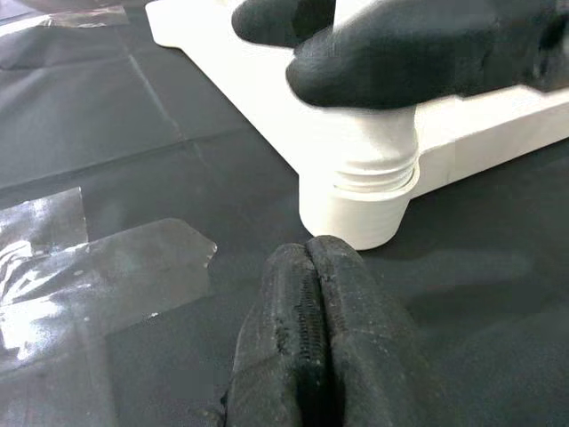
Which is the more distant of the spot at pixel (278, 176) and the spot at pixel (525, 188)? The spot at pixel (278, 176).
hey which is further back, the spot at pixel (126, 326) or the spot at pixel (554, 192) The spot at pixel (554, 192).
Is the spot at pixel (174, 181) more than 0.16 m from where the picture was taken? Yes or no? Yes.
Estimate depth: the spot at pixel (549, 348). 0.136 m.
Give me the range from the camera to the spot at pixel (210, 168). 0.226 m.
